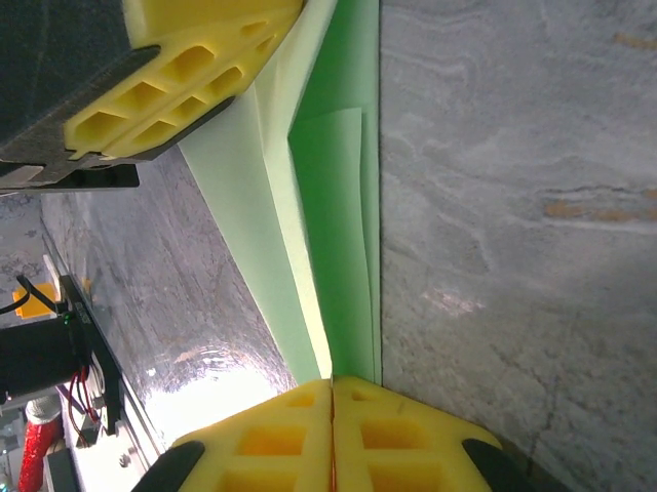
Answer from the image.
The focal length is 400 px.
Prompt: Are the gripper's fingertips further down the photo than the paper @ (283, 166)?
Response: yes

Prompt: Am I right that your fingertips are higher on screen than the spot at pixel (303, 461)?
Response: yes

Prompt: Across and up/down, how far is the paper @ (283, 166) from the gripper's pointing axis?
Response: left 1.2 centimetres, up 4.7 centimetres

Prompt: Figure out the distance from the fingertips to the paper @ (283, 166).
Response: 5.7 centimetres

